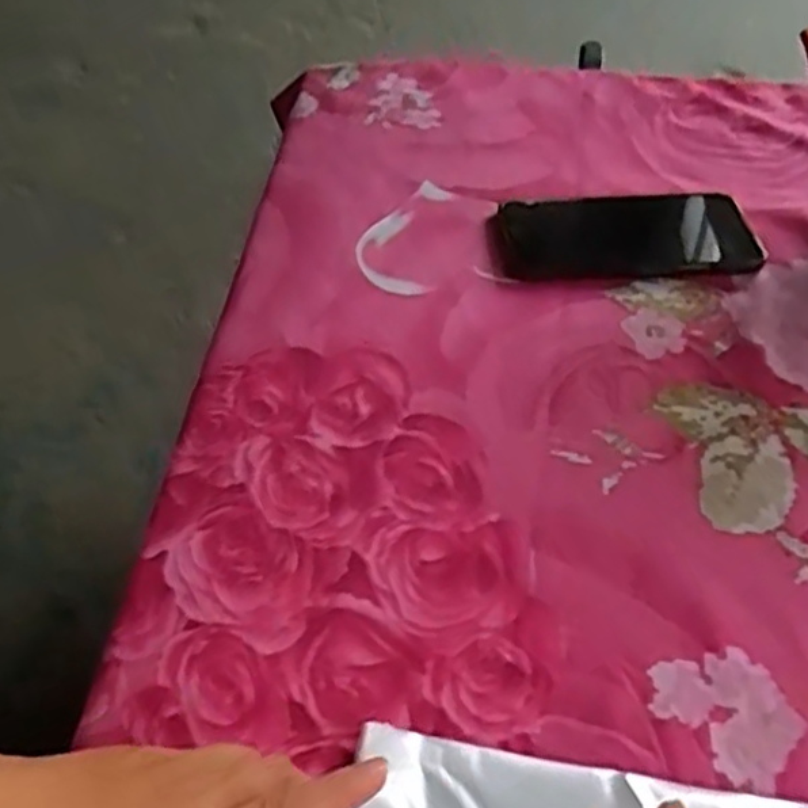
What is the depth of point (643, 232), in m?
0.572
